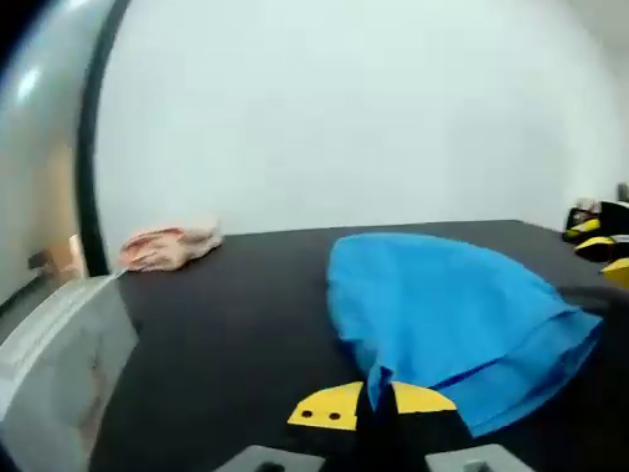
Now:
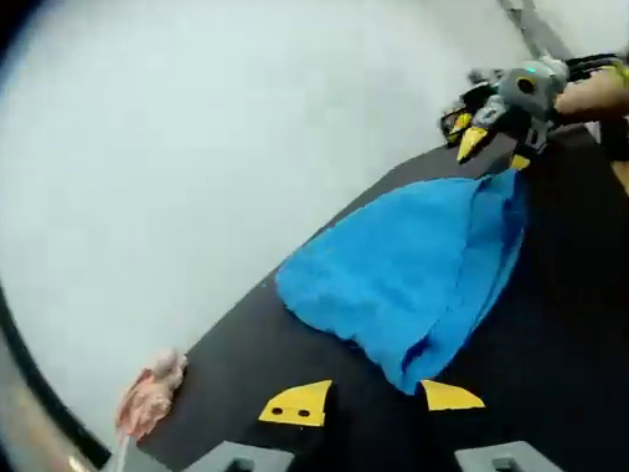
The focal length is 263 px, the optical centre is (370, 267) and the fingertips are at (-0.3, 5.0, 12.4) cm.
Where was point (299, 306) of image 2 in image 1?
[337, 284]
